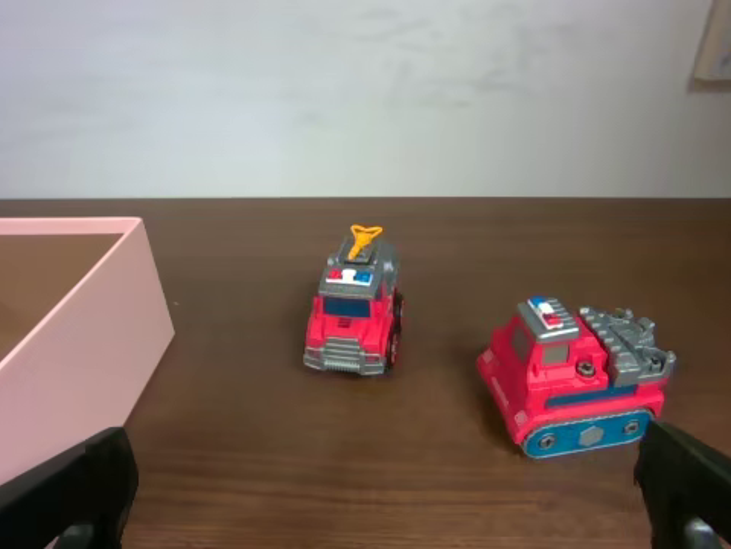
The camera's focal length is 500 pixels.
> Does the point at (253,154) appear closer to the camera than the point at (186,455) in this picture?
No
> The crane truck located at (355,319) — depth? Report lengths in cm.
Roughly 33.2 cm from the viewpoint.
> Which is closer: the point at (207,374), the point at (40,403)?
The point at (40,403).
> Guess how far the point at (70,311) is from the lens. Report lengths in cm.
26.4 cm or so.
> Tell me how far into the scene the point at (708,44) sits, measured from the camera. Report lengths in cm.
52.9 cm from the camera.
